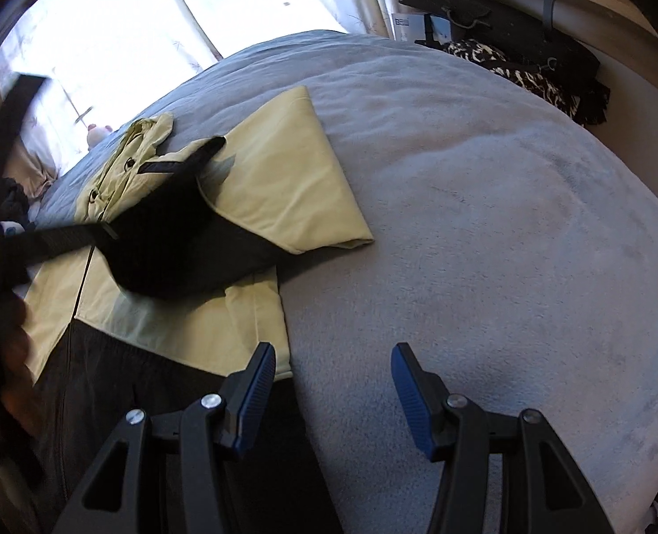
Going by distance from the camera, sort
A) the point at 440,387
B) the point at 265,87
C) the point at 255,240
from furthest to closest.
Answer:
the point at 265,87 > the point at 255,240 > the point at 440,387

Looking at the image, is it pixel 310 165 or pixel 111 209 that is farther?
pixel 111 209

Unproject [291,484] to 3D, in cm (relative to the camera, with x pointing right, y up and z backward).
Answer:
(-1.8, -9.9, -9.4)

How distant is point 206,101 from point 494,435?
692 millimetres

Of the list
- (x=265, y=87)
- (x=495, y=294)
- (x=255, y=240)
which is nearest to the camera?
(x=495, y=294)

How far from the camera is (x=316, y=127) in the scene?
0.211m

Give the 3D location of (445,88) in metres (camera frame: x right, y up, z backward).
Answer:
(0.159, 0.250, -0.291)

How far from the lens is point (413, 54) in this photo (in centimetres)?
40.1

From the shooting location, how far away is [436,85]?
29.9 cm

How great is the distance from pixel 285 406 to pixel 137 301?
0.162m

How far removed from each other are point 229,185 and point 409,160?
153 millimetres

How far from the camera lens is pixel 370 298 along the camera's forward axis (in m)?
0.151

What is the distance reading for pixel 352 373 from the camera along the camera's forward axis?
128 millimetres

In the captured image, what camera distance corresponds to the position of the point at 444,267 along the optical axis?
150mm

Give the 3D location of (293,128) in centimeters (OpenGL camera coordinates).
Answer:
(-3.1, 11.9, -21.1)

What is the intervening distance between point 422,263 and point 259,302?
10.0 centimetres

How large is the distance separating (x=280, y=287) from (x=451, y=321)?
0.340 ft

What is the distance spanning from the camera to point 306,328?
0.490ft

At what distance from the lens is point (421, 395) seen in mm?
77

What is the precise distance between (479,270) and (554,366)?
0.072m

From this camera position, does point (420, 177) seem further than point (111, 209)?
No

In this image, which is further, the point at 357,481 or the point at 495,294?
the point at 495,294

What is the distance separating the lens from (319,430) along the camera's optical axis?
0.115 m
